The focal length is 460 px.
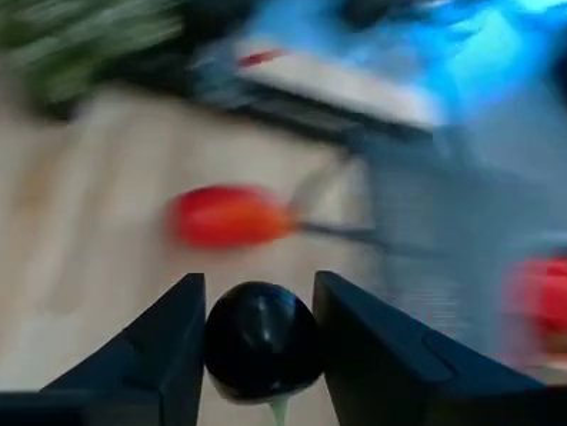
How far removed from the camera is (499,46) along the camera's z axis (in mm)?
3197

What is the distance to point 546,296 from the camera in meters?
0.315

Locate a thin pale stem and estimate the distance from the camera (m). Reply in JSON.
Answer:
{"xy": [279, 416], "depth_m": 0.376}

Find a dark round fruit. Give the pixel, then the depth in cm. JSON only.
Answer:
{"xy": [260, 339], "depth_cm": 9.1}

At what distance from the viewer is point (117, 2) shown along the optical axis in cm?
33.3

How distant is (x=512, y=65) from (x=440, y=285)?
321.9 centimetres

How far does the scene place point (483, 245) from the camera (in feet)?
1.269

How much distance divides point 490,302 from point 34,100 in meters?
0.415

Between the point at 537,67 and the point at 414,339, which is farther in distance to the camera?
the point at 537,67

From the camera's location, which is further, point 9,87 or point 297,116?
point 297,116

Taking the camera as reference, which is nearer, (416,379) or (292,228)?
(416,379)

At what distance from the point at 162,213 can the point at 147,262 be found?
0.056 m

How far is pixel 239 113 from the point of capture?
1.810 ft

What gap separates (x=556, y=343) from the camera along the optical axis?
11.98 inches

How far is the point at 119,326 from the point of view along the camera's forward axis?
0.360 meters

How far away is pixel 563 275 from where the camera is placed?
31.0 centimetres

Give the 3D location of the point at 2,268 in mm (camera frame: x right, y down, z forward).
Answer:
(-225, 44, 344)

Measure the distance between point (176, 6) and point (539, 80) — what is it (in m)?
3.238

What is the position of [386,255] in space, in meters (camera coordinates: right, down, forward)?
(0.071, 0.030, 0.340)
